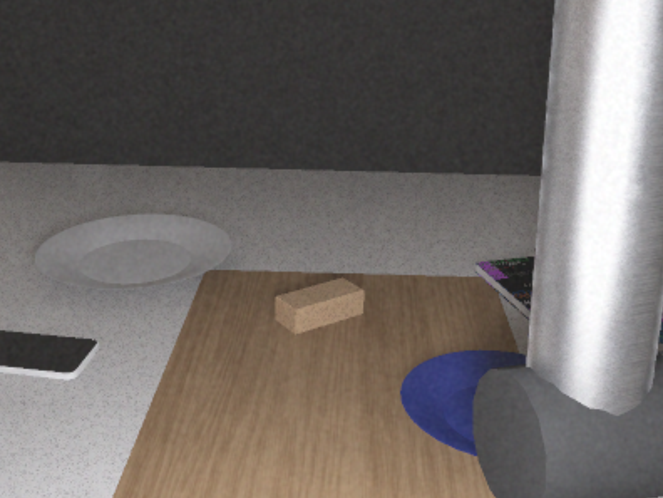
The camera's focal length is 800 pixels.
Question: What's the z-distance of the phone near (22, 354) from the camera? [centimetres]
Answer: 80.0 cm from the camera.

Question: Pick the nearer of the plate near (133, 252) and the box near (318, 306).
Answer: Going with the box.

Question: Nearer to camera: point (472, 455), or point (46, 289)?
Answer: Point (472, 455) is in front.

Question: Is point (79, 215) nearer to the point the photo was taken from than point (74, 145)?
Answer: Yes

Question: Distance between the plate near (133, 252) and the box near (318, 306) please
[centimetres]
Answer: Straight line: 32.5 cm.

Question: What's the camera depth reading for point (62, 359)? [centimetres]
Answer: Approximately 79.3 cm.

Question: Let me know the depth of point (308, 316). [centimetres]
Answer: Looks like 87.6 cm.

